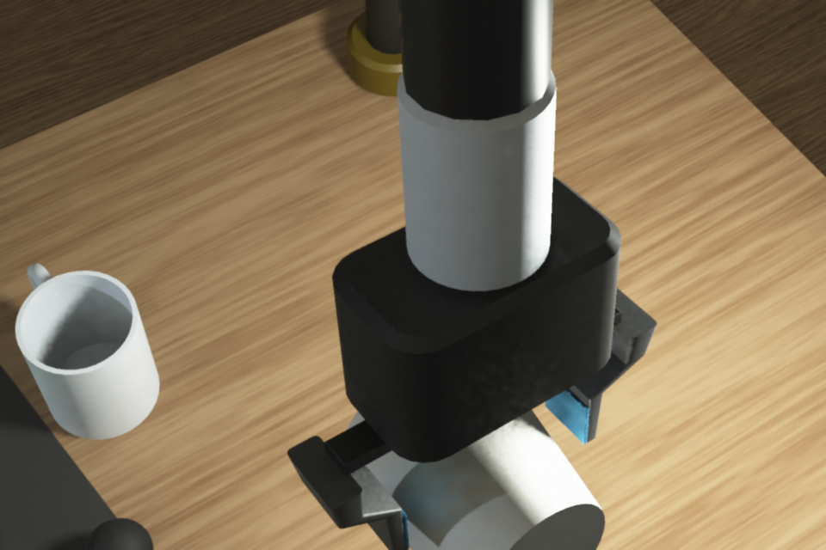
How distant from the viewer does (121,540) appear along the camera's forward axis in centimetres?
75.0

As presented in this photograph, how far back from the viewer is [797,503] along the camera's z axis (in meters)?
0.81

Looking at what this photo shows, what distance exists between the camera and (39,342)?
811 millimetres

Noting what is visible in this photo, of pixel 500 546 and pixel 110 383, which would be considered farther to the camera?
pixel 110 383

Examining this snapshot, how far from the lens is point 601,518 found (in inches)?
18.64

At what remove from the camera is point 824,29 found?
7.363 feet

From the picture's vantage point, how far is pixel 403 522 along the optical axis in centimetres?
44.9

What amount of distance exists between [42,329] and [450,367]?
488 millimetres

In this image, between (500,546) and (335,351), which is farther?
(335,351)

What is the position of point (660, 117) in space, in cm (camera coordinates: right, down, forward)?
(18.7, -12.0, 98.1)

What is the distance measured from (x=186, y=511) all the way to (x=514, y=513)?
1.311 ft

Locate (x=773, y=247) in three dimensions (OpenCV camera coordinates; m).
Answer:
(0.255, -0.020, 0.918)

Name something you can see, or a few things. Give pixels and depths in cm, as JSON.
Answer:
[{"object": "mug", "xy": [83, 339], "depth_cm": 85.2}]

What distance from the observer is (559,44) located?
3.345ft

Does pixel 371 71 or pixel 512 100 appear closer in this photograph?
pixel 512 100

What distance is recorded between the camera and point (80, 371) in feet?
2.48

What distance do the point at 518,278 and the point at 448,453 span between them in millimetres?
65

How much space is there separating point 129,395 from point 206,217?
0.17 meters
